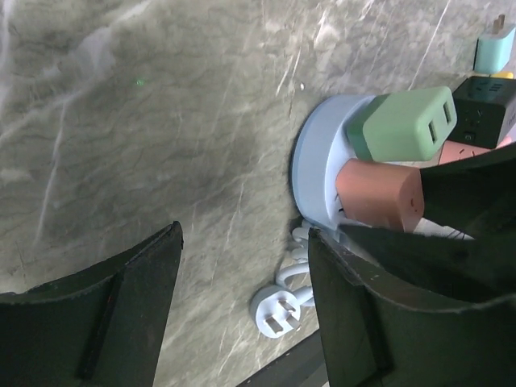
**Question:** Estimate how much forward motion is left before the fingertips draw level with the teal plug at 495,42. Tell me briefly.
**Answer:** Around 28.1 cm forward.

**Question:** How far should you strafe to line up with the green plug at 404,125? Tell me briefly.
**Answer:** Just about 8.2 cm right.

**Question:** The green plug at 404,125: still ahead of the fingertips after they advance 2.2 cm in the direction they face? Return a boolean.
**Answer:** True

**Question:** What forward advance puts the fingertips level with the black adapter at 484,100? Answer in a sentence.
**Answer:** The black adapter at 484,100 is 22.0 cm ahead.

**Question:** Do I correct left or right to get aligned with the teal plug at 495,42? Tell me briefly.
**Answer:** Right for the teal plug at 495,42.

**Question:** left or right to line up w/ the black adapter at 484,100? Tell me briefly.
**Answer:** right

